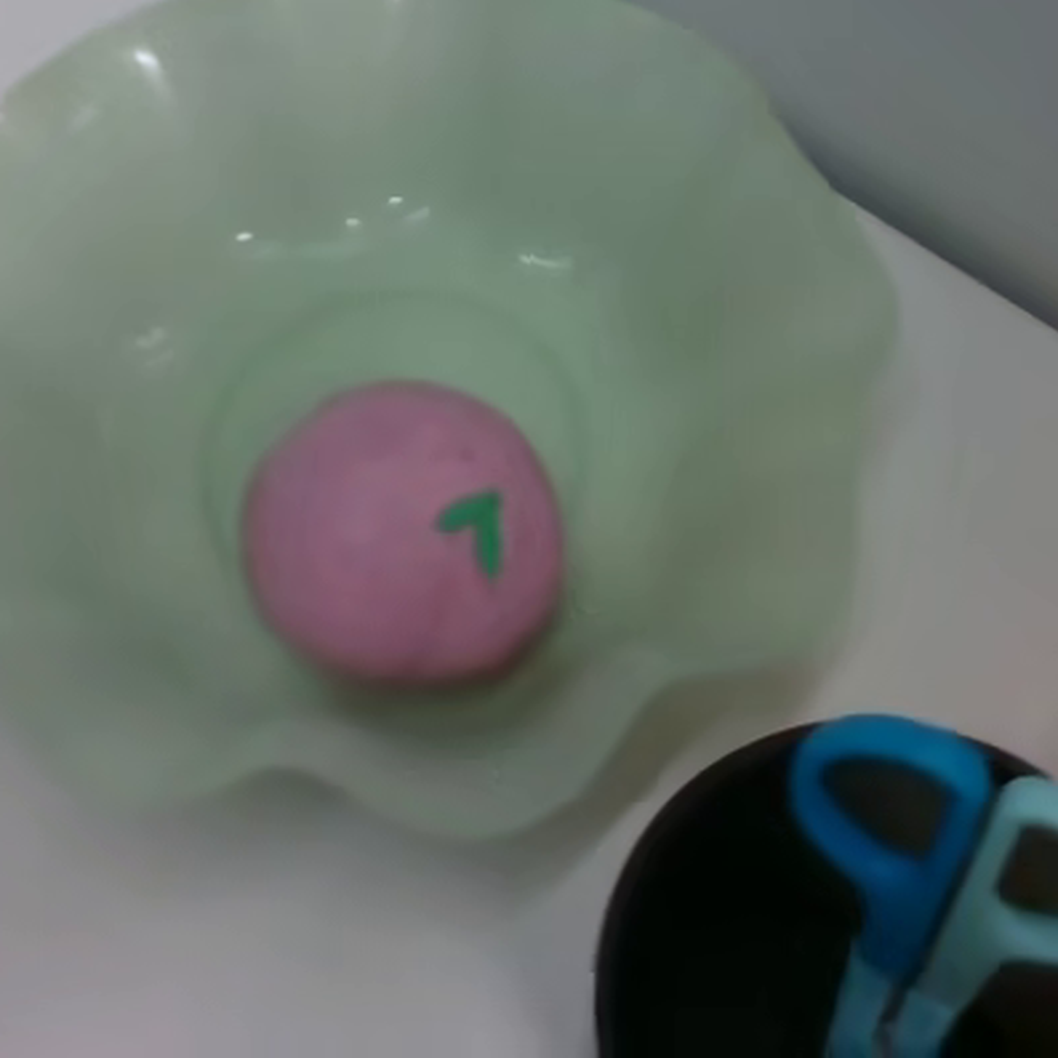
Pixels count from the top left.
Relative to the camera, the fruit plate sits at a depth of 37.3 cm.
The direct distance between the fruit plate at (x=35, y=289) and the peach at (x=403, y=531) works out to 12.0 cm.
A gripper closing on the peach needs an opening of about 6.4 cm.
The camera sees the peach at a depth of 31.0 cm.
